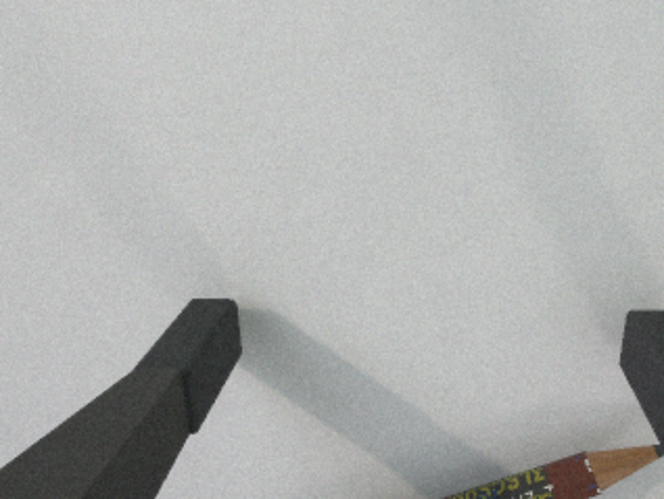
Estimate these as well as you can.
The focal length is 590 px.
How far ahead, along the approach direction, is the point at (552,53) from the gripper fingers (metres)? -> 0.005 m.
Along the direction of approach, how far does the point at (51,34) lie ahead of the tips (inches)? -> 0.3 in.
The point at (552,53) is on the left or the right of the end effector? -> Right.
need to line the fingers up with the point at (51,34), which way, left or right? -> Left.
